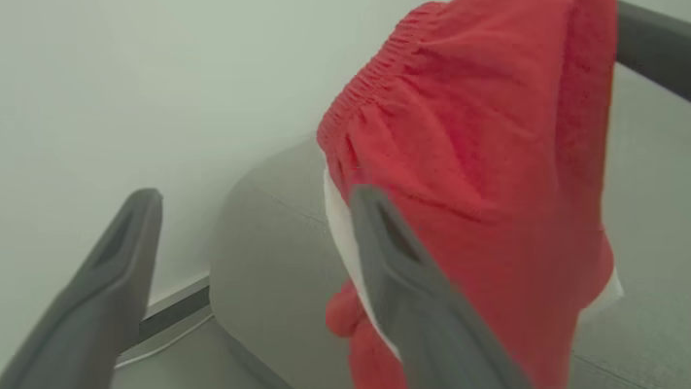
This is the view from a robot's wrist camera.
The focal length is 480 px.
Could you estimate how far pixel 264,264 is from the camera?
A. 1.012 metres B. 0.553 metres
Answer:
B
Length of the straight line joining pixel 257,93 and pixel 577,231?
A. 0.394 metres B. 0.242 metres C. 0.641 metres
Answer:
C
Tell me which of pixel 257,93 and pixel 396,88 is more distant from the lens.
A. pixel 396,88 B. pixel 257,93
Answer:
B
